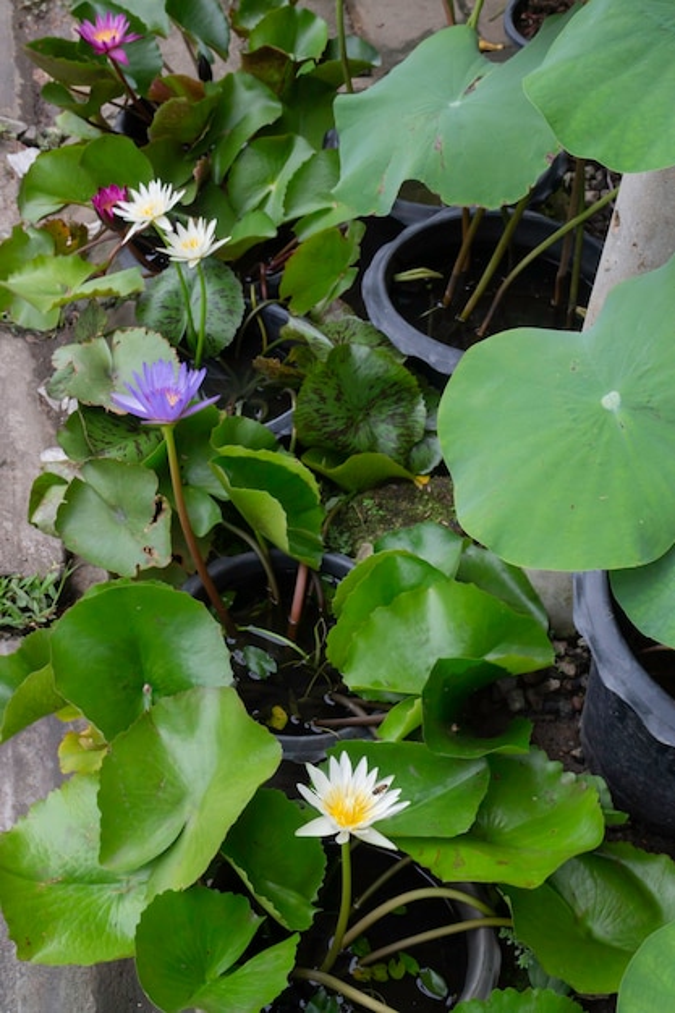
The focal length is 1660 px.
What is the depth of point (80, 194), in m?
2.434
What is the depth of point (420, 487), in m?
2.230
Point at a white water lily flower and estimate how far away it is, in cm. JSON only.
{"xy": [350, 801], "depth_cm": 157.8}
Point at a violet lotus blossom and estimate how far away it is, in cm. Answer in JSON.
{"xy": [164, 394], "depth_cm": 181.9}
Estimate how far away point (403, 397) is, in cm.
218.0
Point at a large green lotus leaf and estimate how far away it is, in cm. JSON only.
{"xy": [445, 127], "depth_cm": 200.4}
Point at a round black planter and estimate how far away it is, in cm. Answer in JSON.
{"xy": [441, 256], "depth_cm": 248.1}
